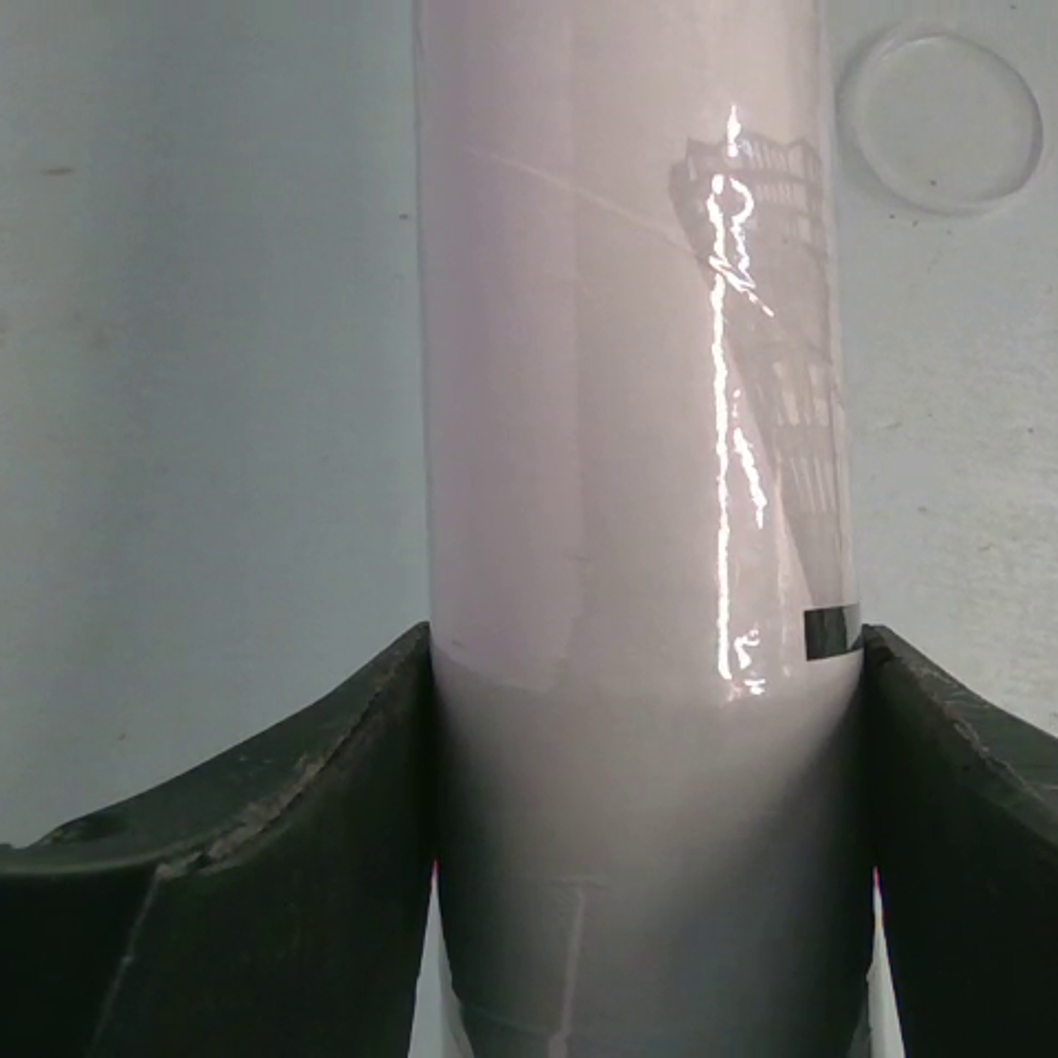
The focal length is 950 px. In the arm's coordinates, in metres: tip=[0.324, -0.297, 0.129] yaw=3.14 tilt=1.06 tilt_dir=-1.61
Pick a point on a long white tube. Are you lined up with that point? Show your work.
Long white tube: pixel (653, 876)
Going straight down, the gripper lands at: (658, 645)
Error right in the picture ≈ -0.003 m
Error up in the picture ≈ -0.029 m
Picture right, in the arm's axes = (cos(yaw), sin(yaw)) = (cos(3.14), sin(3.14)) = (-1.000, 0.002)
Picture up, in the arm's axes = (-sin(yaw), cos(yaw)) = (-0.002, -1.000)
Move = error right × picture right + error up × picture up = -0.003 × (-1.000, 0.002) + (-0.029) × (-0.002, -1.000) = (0.003, 0.029) m
Goal = tip + move = (0.324, -0.297) + (0.003, 0.029) = (0.327, -0.268) m
Distance to move = √(0.003² + 0.029²) = 0.029 m
Lined up (within 0.02 m)? 0.029 ≥ 0.02, so no
